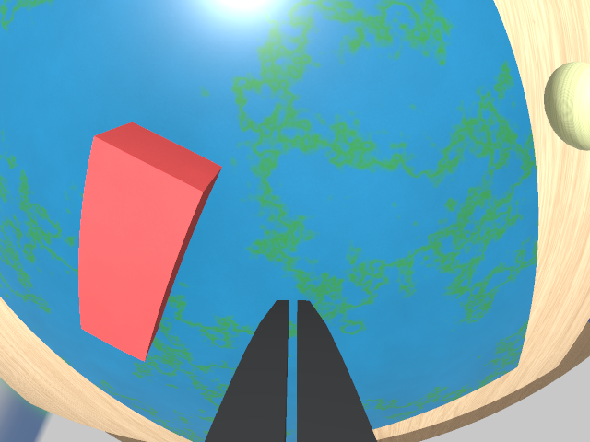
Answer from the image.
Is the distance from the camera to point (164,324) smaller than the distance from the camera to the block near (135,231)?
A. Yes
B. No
B
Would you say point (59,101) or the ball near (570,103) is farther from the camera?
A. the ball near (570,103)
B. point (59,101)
B
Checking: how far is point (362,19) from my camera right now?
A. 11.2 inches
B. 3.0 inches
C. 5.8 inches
B
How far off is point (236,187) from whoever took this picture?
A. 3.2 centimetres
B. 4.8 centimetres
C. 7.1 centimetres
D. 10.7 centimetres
D
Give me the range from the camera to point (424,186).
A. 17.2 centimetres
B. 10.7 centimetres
B
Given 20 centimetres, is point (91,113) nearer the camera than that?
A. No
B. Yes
B
